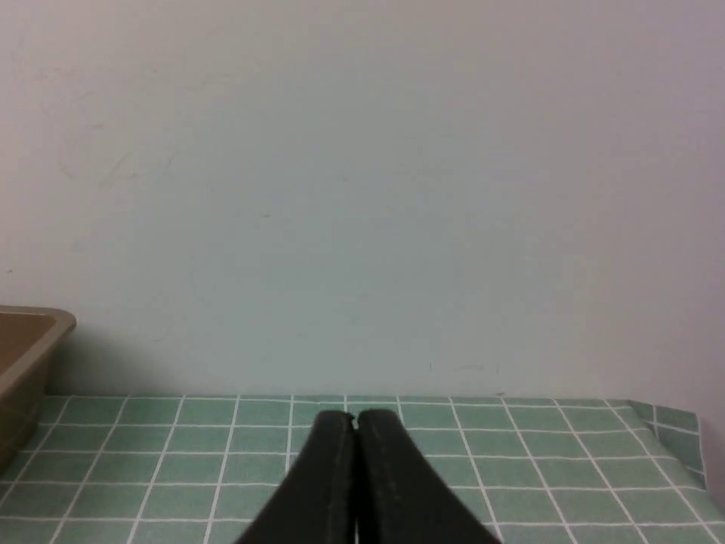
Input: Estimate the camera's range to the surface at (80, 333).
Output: Estimated at 57.6 centimeters.
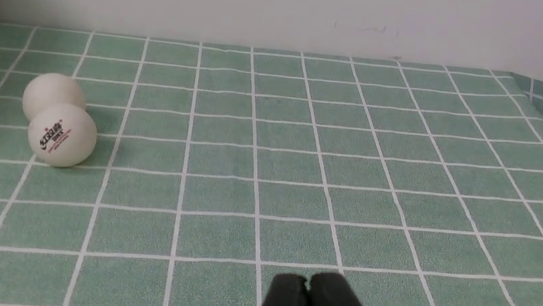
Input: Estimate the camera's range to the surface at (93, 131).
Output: Estimated at 39.0 centimeters.
